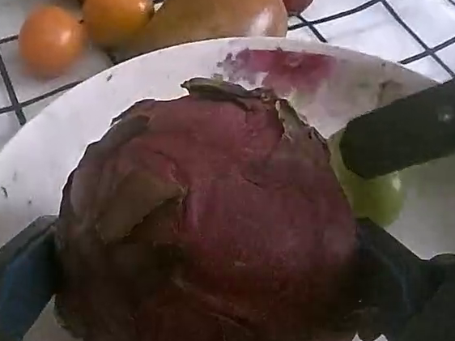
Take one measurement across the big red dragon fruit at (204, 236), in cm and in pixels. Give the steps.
Real span ≈ 6.2 cm
Edge pixels: (56, 236), (357, 236)
Span in the image = 357 - 56 = 301 px
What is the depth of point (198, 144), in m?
0.117
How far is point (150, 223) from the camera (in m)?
0.107
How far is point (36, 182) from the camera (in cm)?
17.4
